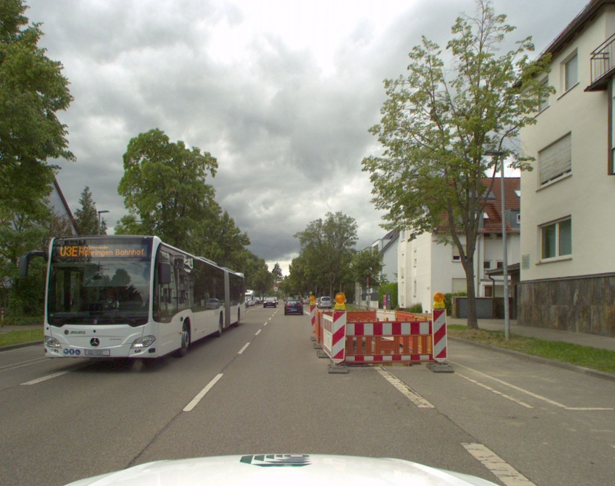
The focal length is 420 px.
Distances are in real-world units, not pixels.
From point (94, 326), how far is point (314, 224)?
60.0 metres

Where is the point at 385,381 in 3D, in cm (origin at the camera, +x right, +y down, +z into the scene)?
(139, 252, 767)

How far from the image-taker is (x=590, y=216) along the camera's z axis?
15834mm

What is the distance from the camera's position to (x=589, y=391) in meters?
7.01

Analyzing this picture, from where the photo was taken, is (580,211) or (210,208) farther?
(210,208)

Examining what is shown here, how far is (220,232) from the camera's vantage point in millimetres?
51066

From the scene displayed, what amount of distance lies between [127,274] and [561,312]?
15.6 m

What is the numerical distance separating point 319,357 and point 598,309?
10.2m

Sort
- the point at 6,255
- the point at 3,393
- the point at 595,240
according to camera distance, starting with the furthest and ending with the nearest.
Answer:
the point at 6,255 > the point at 595,240 > the point at 3,393

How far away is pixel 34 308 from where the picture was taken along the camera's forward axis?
69.0ft

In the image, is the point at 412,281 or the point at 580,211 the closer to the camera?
the point at 580,211

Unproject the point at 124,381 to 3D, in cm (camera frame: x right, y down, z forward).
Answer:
(-354, 260, 759)

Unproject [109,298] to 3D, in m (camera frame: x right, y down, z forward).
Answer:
(-5.69, 1.54, 11.51)

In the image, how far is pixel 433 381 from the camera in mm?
7769

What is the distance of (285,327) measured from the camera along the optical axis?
72.6 ft

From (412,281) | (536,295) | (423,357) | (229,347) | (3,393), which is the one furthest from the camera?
(412,281)

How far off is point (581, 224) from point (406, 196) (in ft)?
19.9

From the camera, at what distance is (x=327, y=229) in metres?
68.0

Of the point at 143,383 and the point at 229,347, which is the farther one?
the point at 229,347

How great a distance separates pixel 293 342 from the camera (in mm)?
14484

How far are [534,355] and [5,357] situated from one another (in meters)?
13.8

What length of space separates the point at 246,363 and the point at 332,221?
61.7 meters

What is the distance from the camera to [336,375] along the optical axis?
839 centimetres
